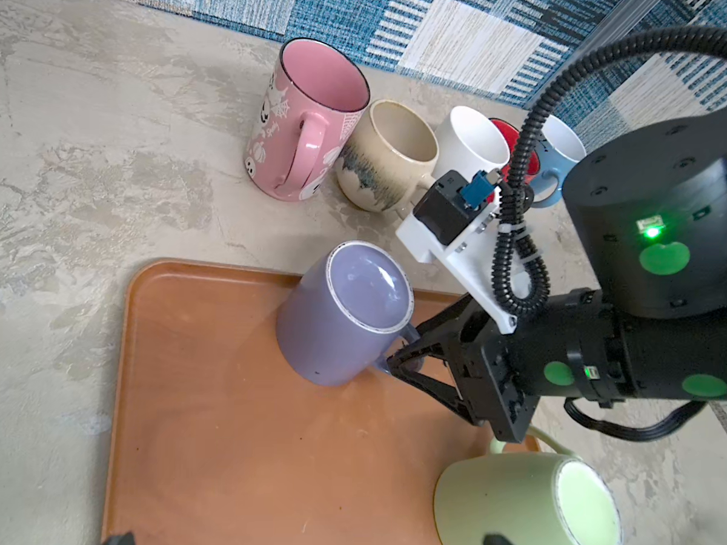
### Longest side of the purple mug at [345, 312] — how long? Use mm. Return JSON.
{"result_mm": 114}

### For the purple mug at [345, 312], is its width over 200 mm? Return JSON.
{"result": false}

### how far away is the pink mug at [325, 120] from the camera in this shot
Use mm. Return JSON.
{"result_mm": 336}

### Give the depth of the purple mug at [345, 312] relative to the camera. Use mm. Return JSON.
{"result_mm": 279}

